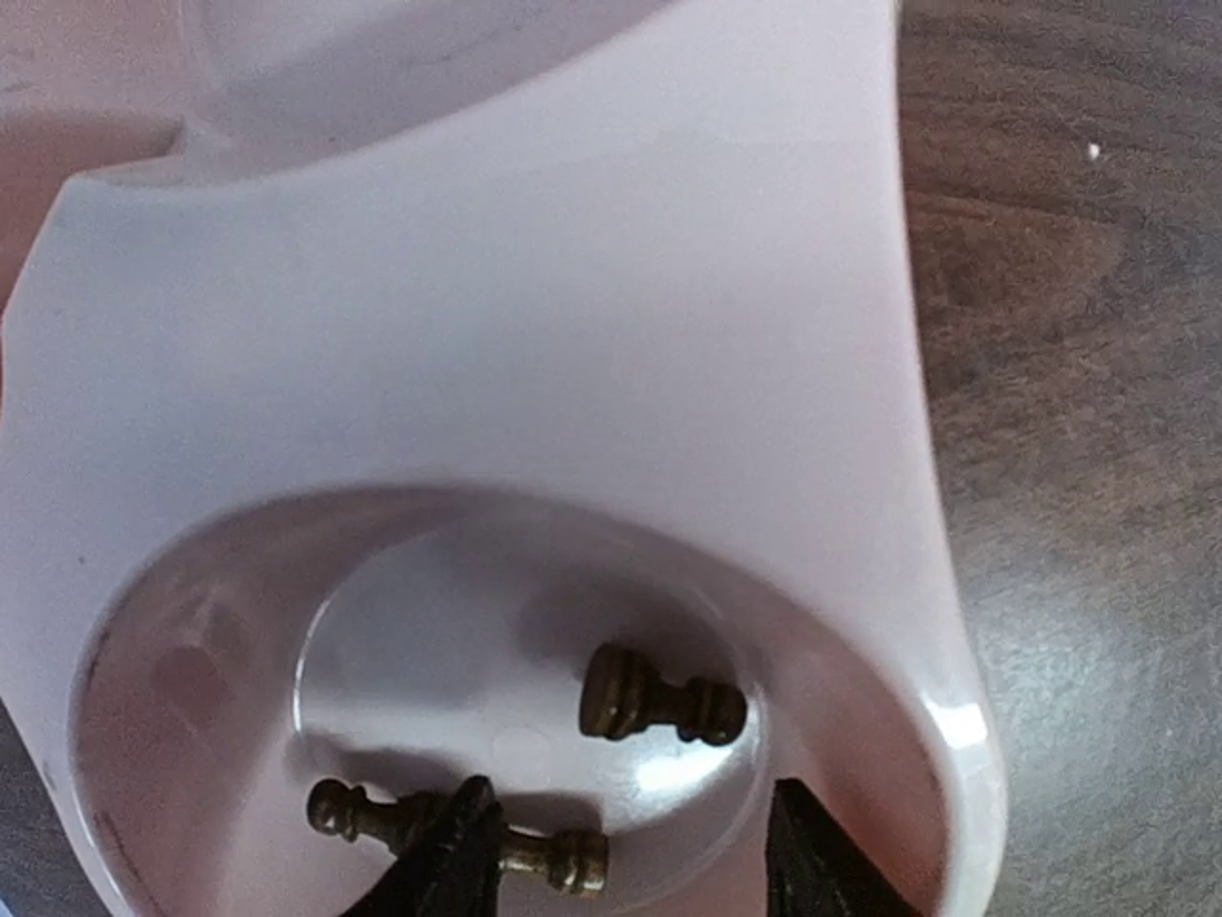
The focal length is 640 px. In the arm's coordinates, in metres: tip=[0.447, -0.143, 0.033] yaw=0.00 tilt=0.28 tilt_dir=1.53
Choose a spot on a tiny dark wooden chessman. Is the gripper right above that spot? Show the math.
Tiny dark wooden chessman: at (625, 696)
Where the gripper would land: (633, 757)
Offset right in the picture ≈ -0.001 m
Offset up in the picture ≈ 0.016 m
Picture right, in the arm's axes = (cos(yaw), sin(yaw)) = (cos(0.00), sin(0.00)) = (1.000, 0.000)
Picture up, in the arm's axes = (-sin(yaw), cos(yaw)) = (0.000, 1.000)
Move = offset right × picture right + offset up × picture up = -0.001 × (1.000, 0.000) + 0.016 × (0.000, 1.000) = (-0.001, 0.016) m
Target = tip + move = (0.447, -0.143) + (-0.001, 0.016) = (0.446, -0.127) m
Length of the move = √((-0.001)² + 0.016²) = 0.016 m
Lined up (within 0.02 m)? 0.016 < 0.02, so yes
